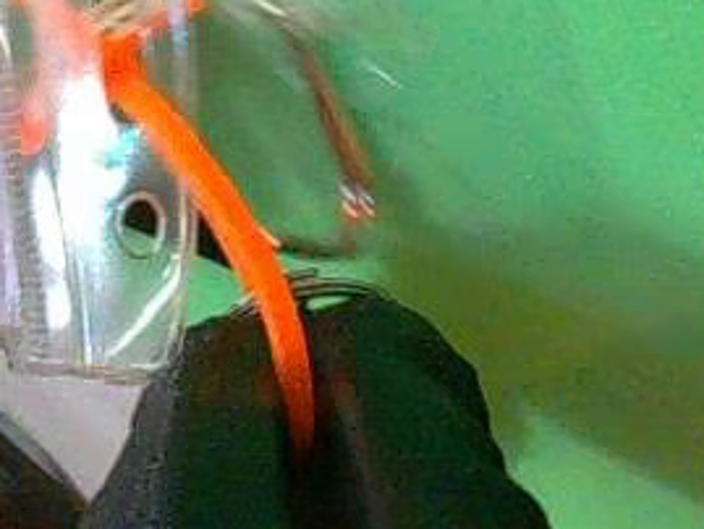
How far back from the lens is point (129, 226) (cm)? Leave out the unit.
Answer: 10.4
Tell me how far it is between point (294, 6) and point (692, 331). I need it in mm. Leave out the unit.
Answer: 44
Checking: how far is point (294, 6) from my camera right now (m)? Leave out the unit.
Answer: 0.096
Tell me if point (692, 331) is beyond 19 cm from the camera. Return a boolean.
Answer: false
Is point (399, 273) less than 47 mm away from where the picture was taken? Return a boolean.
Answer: false
